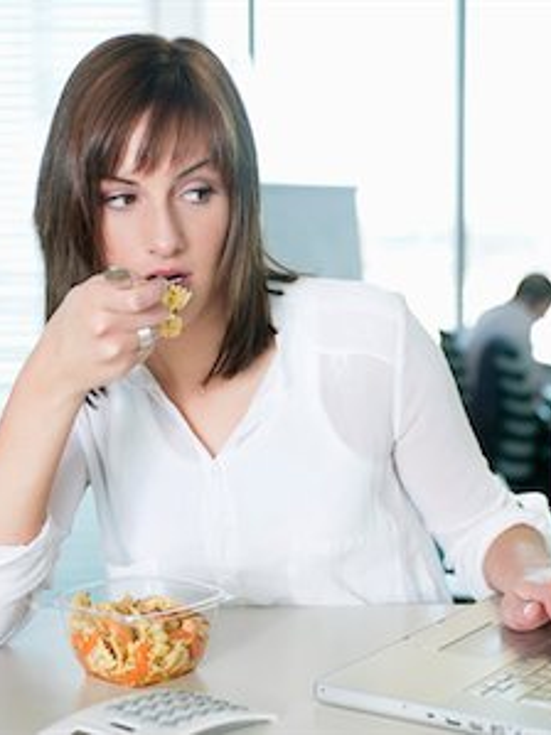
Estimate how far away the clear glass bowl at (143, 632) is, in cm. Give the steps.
Edges: (63, 599), (225, 599)
Actual size ≈ 15.3 cm
Size in pixels = 225 − 63 = 162 px
Focal length ≈ 1280 px
Depth = focal length × actual size / size in pixels = 1280 × 15.3 / 162 = 120.9 cm
